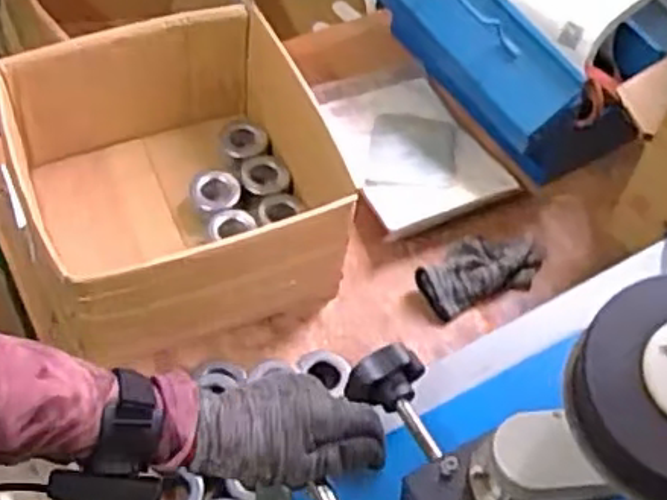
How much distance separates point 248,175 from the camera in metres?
1.064

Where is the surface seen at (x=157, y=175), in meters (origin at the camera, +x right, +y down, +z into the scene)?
(-0.217, -0.092, 1.057)

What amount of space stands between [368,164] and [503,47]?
0.210 m

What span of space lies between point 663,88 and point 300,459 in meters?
0.655

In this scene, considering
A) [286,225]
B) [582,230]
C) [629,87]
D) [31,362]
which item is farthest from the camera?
[582,230]

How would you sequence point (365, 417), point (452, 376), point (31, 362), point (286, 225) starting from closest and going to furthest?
point (31, 362)
point (365, 417)
point (452, 376)
point (286, 225)

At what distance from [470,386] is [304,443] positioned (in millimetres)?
241

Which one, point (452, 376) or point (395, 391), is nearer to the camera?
point (395, 391)

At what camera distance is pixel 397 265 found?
1048 millimetres

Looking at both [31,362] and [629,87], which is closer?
[31,362]

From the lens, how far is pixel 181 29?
103.1 cm

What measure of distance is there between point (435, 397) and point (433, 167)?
0.432 meters

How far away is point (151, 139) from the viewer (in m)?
1.088

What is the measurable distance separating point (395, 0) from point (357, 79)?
12.5 cm

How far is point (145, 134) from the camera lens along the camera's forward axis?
3.647 ft

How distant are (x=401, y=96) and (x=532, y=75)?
227 millimetres

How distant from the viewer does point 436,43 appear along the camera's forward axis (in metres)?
1.080

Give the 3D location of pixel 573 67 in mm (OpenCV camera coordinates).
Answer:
(269, -205, 1000)

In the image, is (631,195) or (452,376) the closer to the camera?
(452,376)

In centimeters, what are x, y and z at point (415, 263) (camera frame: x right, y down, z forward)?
(9.8, 1.7, 104.8)

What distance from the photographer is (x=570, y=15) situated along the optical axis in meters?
1.031

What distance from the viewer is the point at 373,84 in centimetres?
121.0

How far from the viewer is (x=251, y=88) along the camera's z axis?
1.078m
